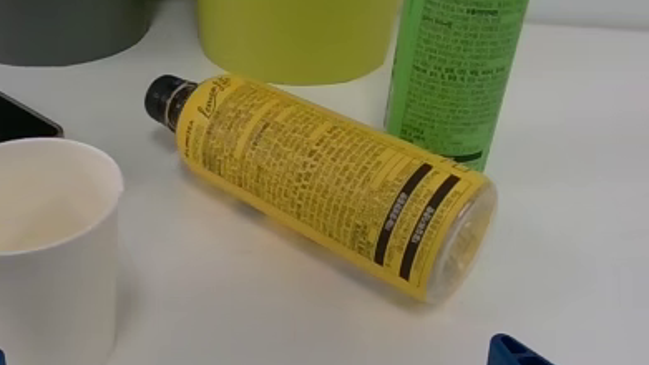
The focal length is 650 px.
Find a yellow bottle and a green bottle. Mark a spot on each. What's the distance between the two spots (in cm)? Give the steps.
Yellow bottle: at (326, 181), depth ~ 29.6 cm
Green bottle: at (465, 7), depth ~ 31.5 cm
Gap across the image ~ 11.0 cm
Depth gap = 31.5 - 29.6 = 1.9 cm
Total distance = sqrt(gap across the image**2 + depth gap**2) = sqrt(11.0**2 + 1.9**2) = 11.2 cm
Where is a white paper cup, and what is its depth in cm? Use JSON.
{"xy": [29, 279], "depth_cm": 21.5}
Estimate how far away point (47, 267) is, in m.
0.215
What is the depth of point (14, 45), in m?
0.500
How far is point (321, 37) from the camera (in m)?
0.473
